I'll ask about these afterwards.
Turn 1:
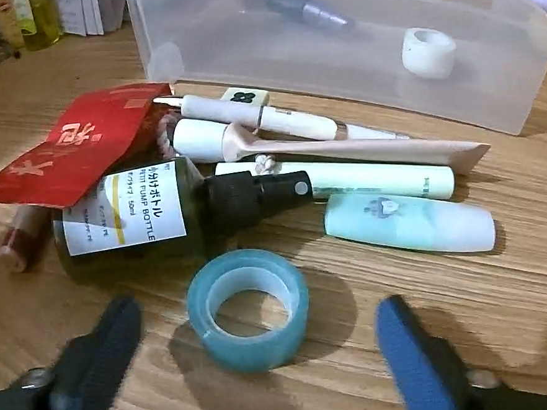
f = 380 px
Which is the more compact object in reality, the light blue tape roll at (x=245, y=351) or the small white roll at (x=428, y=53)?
the small white roll
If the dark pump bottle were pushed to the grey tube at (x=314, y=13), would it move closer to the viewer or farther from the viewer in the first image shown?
farther
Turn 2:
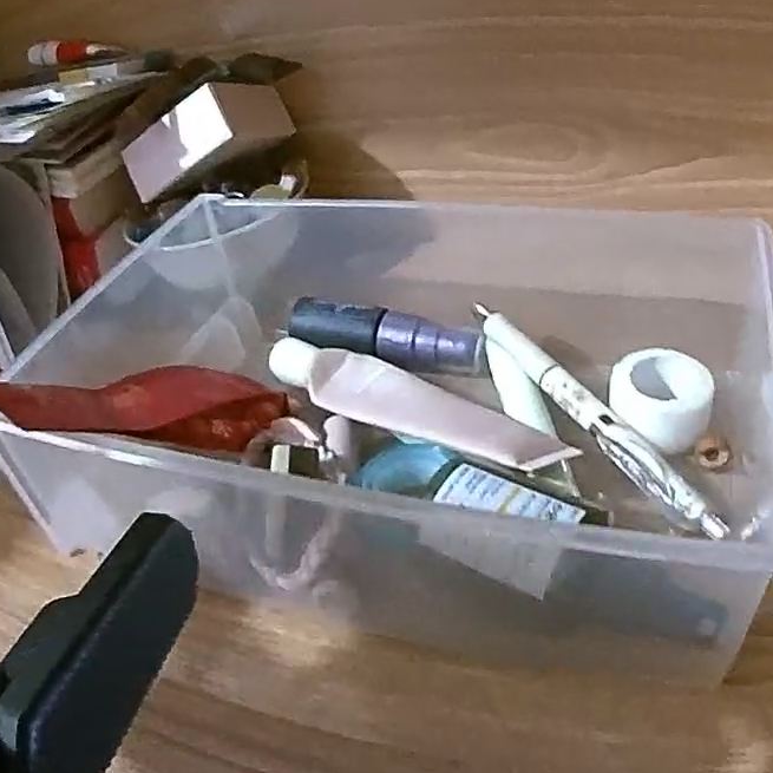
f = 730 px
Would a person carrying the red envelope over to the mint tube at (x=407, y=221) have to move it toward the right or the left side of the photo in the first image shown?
right
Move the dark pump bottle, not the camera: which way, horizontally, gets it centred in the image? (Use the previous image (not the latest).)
right
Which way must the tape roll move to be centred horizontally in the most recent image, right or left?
left
